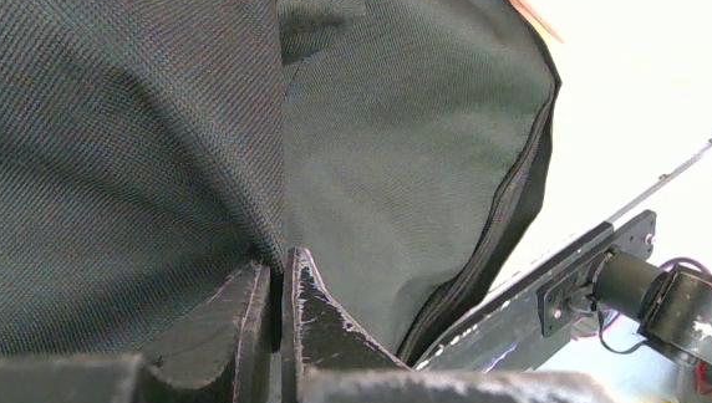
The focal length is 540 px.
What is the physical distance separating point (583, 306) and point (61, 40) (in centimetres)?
62.3

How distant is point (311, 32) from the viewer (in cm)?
20.3

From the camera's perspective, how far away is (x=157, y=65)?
0.12m

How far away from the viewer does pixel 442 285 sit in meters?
0.37

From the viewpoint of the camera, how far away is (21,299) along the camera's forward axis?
0.14 meters

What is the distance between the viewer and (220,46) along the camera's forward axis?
142 mm

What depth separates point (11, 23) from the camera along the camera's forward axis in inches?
4.21

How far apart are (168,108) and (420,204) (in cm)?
20.6

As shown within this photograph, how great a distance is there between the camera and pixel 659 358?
2.702 ft

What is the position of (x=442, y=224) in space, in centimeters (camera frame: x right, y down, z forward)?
(5.1, 1.3, 33.0)

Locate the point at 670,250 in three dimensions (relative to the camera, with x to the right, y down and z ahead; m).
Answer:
(0.413, 0.063, 0.751)

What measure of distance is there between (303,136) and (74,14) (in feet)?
0.45

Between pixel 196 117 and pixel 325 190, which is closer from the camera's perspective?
pixel 196 117

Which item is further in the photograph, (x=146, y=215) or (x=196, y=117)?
(x=146, y=215)

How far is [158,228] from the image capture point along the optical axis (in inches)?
6.27

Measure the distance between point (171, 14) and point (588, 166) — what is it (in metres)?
0.51

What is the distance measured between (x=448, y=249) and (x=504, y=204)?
0.05 m

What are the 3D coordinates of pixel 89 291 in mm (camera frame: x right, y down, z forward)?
(-78, 26, 152)

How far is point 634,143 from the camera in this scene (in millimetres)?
594

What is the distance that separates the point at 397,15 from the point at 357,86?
3.6 cm

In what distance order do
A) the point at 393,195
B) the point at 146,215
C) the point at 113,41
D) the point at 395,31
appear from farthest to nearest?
the point at 393,195 → the point at 395,31 → the point at 146,215 → the point at 113,41

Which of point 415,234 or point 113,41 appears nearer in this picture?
point 113,41

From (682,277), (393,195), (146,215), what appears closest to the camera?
(146,215)
